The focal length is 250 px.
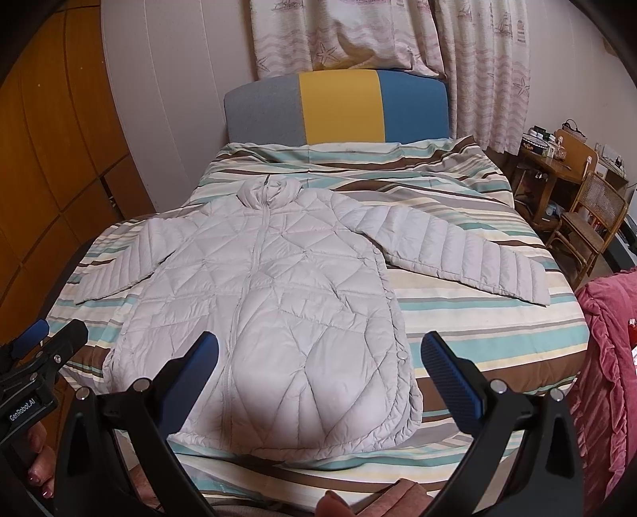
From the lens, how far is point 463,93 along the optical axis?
88.6cm

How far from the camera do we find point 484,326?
1.131 ft

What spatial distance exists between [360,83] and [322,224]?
2.842 ft

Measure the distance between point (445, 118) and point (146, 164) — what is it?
197.7 cm

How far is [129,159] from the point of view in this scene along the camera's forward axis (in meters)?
1.273

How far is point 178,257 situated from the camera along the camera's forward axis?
47.6 centimetres

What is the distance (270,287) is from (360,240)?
20.5 centimetres

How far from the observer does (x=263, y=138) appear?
1032 mm

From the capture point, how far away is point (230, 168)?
2.973ft

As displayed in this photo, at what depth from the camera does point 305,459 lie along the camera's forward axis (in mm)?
235

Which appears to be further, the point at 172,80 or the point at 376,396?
the point at 172,80

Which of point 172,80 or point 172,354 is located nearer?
point 172,354

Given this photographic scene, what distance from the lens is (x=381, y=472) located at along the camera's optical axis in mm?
242

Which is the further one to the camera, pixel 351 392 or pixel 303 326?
pixel 303 326

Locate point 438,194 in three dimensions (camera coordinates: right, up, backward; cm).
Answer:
(33.1, 20.2, -60.8)

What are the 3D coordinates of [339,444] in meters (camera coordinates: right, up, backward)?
(0.025, -0.212, -0.238)

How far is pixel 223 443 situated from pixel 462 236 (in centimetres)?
58.7
